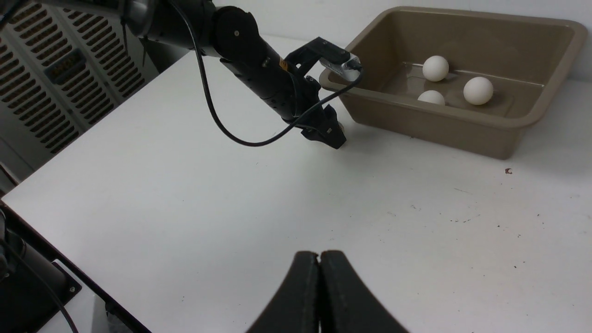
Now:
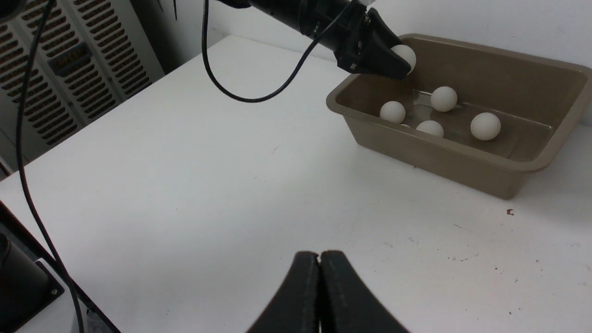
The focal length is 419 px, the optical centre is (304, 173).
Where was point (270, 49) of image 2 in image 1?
hidden
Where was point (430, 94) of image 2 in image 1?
[421, 65]
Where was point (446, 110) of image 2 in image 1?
[438, 79]
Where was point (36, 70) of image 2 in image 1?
[33, 80]
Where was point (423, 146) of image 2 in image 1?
[417, 115]
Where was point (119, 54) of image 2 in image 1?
[113, 57]
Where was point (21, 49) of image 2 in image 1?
[17, 60]
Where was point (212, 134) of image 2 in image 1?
[210, 126]
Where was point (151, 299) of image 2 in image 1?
[166, 287]
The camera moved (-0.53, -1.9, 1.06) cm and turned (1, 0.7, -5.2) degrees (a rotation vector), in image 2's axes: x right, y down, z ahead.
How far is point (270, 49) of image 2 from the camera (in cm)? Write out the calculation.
Match in image 1: hidden, so can't triangulate
Depth by eye ≈ 95.1 cm
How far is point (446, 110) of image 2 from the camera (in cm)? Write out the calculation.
Match in image 1: (438, 79)
Lens distortion: small
Corrected for the turn = (438, 79) rotated by (-1, -0.7, 5.2) degrees = (439, 99)
Disparity in y = 99 − 110 = -11 px
Pixels from centre = 99 − 173 = -74 px
Depth = (focal length × move down − pixels from centre × move ahead) ÷ disparity = (419 × (-1.9) − (-74) × 1.06) ÷ (-11) = (-796.1 − (-78.44)) ÷ (-11) = -717.66 ÷ (-11) = 65.2 cm
